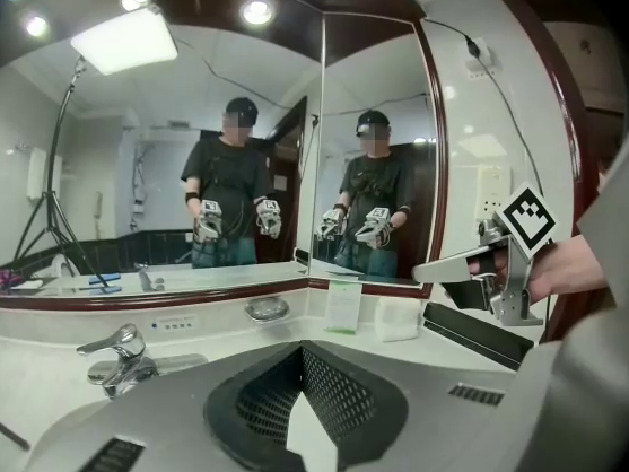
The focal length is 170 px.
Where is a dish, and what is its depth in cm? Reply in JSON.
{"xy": [268, 307], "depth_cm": 41.5}
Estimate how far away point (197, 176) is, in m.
0.770
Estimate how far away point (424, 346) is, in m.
0.373
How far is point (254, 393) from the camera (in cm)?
6.7
